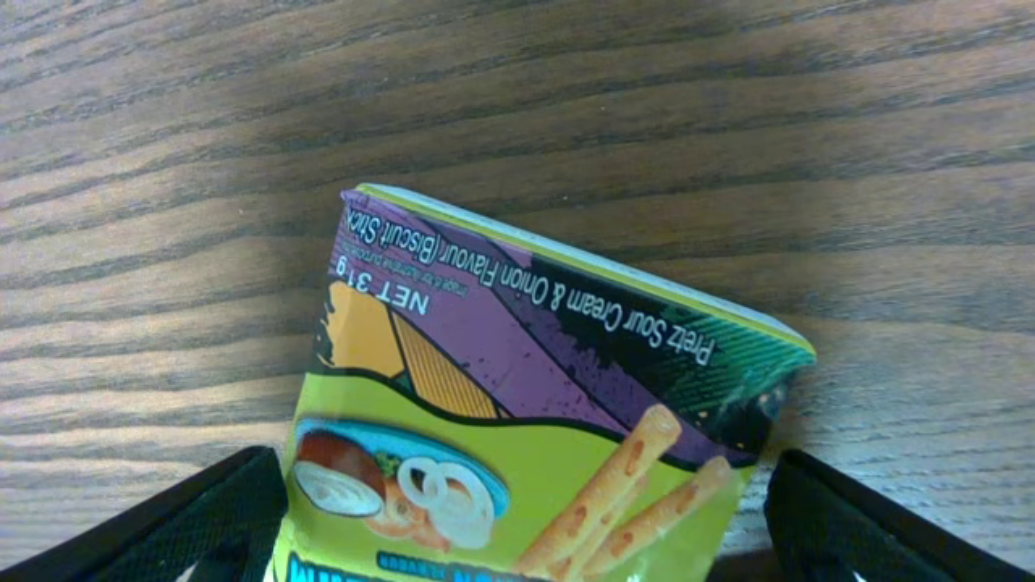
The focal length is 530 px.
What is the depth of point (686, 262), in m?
0.103
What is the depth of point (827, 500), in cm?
7.7
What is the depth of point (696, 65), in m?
0.098
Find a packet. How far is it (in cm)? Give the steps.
Position in the image: (534, 372)
Endpoints: (305, 378), (749, 477)
Size in the image = √((749 - 305)² + (477 - 378)²) = 455 px
Real size ≈ 7.3 cm
Distance from the camera = focal length · real size / size in the image = 530 · 7.3 / 455 = 8.5 cm
